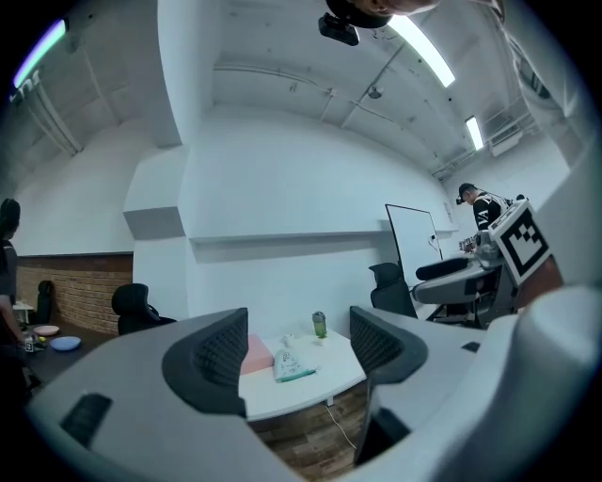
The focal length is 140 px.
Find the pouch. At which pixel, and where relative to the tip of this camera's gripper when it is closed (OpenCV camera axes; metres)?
(290, 361), offset (-0.056, 0.514, 0.418)

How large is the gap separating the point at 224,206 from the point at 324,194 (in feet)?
2.753

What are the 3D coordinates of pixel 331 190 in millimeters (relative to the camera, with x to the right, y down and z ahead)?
(295, -456, 1293)

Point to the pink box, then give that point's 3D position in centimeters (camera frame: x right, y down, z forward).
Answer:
[256,354], at (-21.7, 56.9, 56.3)

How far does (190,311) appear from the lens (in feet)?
2.195

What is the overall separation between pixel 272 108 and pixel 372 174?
5.012 ft

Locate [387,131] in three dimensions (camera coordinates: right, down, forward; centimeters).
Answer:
(141.6, -175.9, 177.8)

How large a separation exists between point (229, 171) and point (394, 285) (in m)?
1.573

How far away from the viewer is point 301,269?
45.73 inches

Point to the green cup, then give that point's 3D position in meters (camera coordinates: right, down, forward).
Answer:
(320,324), at (0.128, 0.562, 0.838)

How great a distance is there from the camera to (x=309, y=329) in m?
0.972

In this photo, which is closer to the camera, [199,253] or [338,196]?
[199,253]

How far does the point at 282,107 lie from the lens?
1385mm

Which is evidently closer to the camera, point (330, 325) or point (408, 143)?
point (330, 325)

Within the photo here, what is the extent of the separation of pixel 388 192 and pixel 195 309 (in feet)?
7.655

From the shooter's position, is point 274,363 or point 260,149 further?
point 260,149

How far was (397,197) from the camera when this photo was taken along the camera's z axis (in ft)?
5.689

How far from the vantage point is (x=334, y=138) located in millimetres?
1587

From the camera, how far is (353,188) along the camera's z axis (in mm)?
1417

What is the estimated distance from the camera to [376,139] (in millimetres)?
1973
